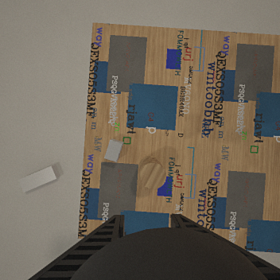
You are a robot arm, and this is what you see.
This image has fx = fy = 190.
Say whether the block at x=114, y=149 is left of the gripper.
Yes.
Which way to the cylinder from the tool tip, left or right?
right
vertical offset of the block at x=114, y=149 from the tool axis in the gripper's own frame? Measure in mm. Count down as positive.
-33
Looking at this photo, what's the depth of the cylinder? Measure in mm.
260
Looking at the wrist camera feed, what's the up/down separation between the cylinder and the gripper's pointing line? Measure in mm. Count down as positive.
-5
